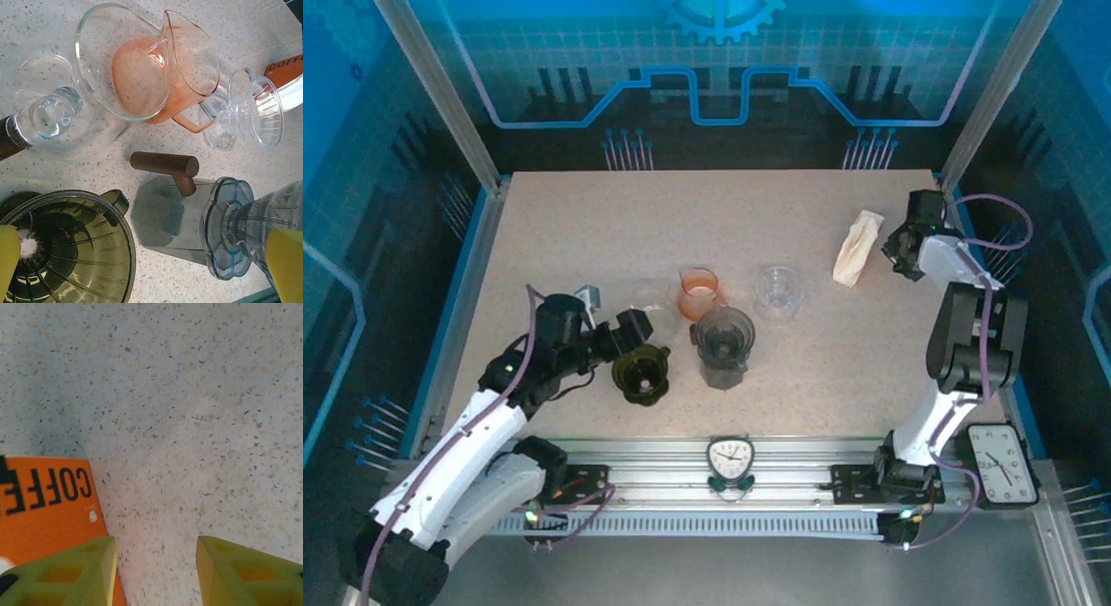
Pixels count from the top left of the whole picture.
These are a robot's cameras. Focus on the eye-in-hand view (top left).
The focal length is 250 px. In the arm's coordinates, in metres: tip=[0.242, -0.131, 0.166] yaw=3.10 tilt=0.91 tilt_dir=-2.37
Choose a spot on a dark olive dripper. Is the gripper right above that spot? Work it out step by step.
Dark olive dripper: pixel (71, 246)
Going straight down, the gripper lands at: (46, 215)
Gap right in the picture ~ 0.032 m
Gap up in the picture ~ -0.030 m
Picture right, in the arm's axes = (cos(yaw), sin(yaw)) = (cos(3.10), sin(3.10)) = (-0.999, 0.042)
Picture up, in the arm's axes = (-sin(yaw), cos(yaw)) = (-0.042, -0.999)
Move = gap right * picture right + gap up * picture up = 0.032 * (-0.999, 0.042) + (-0.030) * (-0.042, -0.999) = (-0.031, 0.031) m
Goal = tip + move = (0.242, -0.131) + (-0.031, 0.031) = (0.211, -0.100) m
Length of the move = sqrt((-0.031)**2 + 0.031**2) = 0.044 m
Lined up (within 0.02 m)? 0.044 >= 0.02, so no
